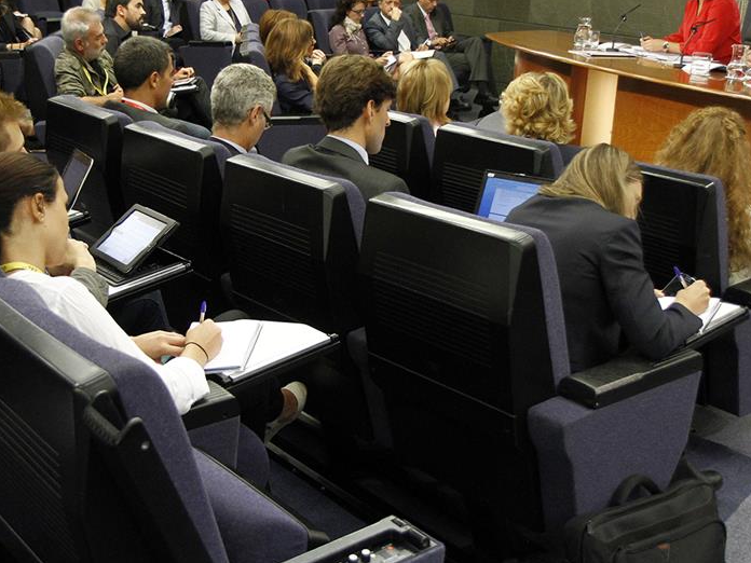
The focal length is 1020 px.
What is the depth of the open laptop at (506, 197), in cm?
304.9
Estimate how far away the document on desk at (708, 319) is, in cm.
273.8
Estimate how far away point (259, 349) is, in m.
2.24
